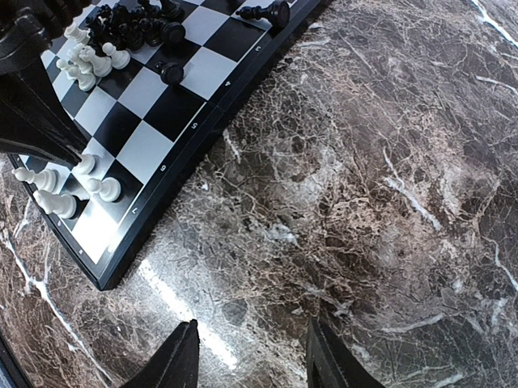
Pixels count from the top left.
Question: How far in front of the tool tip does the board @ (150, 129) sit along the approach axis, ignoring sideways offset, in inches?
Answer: Roughly 4.2 inches

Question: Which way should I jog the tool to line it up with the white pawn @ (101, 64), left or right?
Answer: Left

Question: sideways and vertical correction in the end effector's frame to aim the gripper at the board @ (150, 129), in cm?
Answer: 6.6 centimetres to the left and 5.3 centimetres up

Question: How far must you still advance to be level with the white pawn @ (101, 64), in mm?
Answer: Roughly 138 millimetres

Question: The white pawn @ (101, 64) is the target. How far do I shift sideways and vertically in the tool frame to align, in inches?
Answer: 4.5 inches to the left and 4.0 inches up

